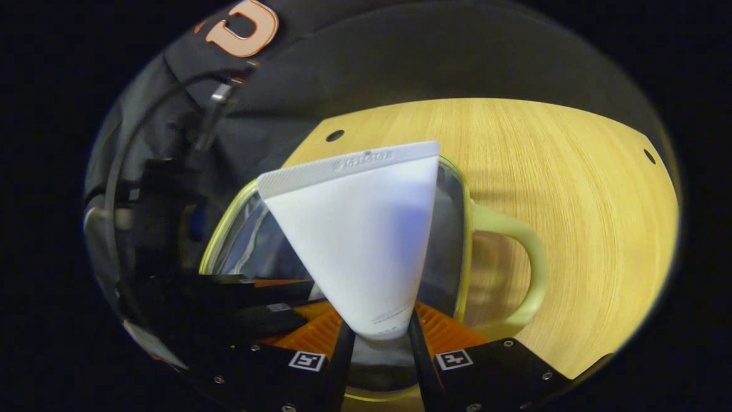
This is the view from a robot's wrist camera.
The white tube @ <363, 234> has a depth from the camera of 7 cm.
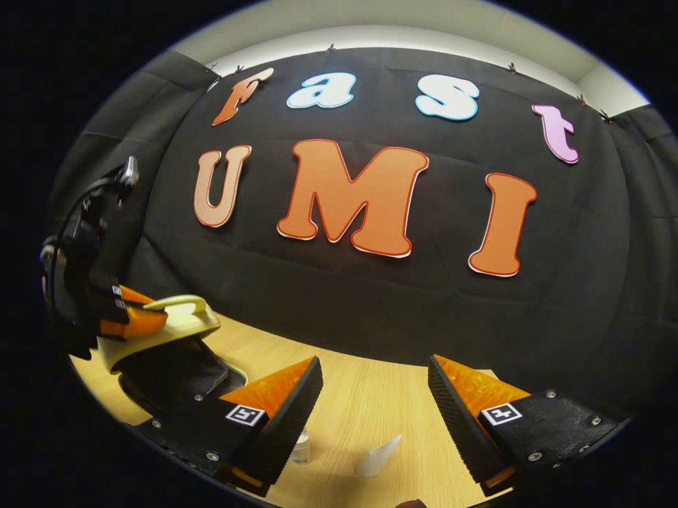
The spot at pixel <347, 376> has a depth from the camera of 52 cm.
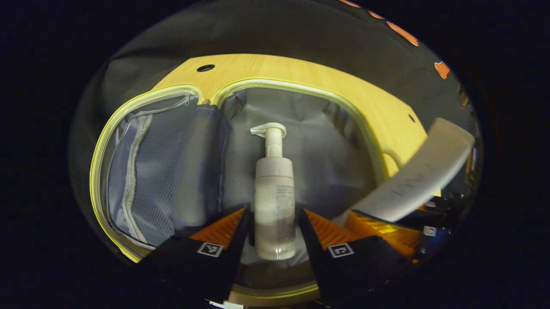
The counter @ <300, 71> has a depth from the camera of 33 cm.
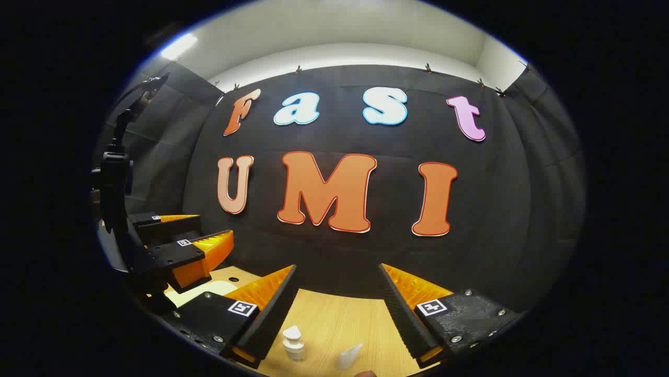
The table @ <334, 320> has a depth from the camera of 47 cm.
